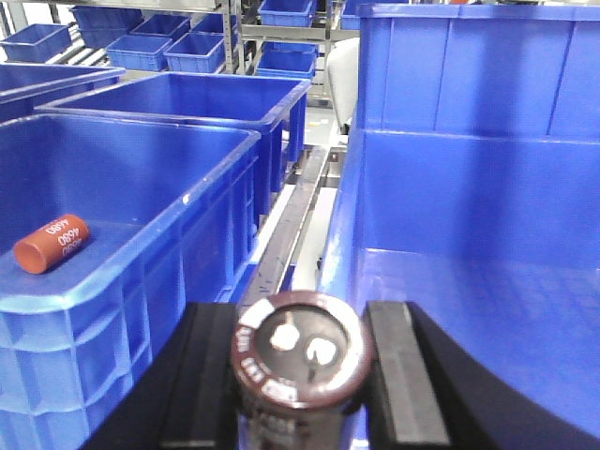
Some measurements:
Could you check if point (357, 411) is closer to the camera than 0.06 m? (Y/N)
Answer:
N
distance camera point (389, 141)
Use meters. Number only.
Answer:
0.556
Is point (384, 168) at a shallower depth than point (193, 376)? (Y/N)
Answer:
N
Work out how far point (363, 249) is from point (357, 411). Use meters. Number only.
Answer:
0.524
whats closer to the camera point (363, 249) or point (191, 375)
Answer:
point (191, 375)
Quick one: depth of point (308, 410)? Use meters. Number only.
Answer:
0.081
